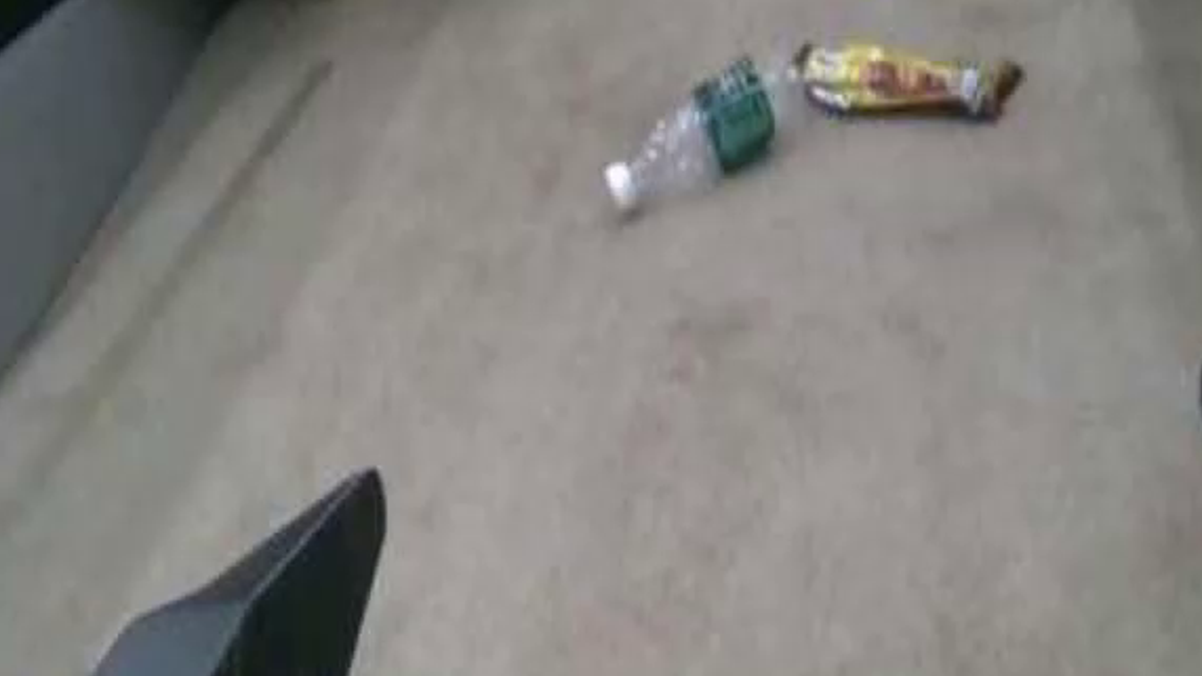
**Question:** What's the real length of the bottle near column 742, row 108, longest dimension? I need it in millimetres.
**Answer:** Approx. 181 millimetres.

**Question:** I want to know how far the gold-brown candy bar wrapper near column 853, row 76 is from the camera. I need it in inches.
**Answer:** Approx. 35.6 inches.

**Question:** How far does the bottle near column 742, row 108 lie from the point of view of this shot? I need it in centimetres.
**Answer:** Approx. 86.1 centimetres.

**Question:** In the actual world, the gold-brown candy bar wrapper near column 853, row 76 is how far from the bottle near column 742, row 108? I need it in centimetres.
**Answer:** Approx. 11.0 centimetres.

